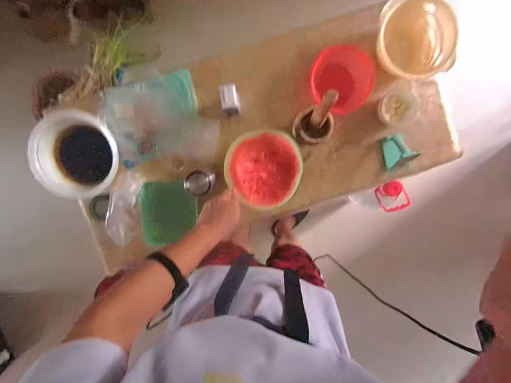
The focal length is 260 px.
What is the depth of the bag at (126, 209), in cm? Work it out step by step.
Opposite edges: (126, 172), (122, 246)
Actual size ≈ 21.4 cm
Size in pixels = √((126 − 122)² + (246 − 172)²) = 74 px
Distance from the camera = focal length × actual size ÷ size in pixels = 260 × 21.4 ÷ 74 = 75.2 cm
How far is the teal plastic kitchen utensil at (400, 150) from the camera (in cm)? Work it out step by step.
Opposite edges: (384, 167), (420, 153)
Actual size ≈ 11.7 cm
Size in pixels = √((420 − 384)² + (167 − 153)²) = 39 px
Distance from the camera = focal length × actual size ÷ size in pixels = 260 × 11.7 ÷ 39 = 78.0 cm
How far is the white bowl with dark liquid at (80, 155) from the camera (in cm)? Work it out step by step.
Opposite edges: (27, 154), (119, 154)
Actual size ≈ 27.6 cm
Size in pixels = 119 − 27 = 92 px
Distance from the camera = focal length × actual size ÷ size in pixels = 260 × 27.6 ÷ 92 = 78.0 cm
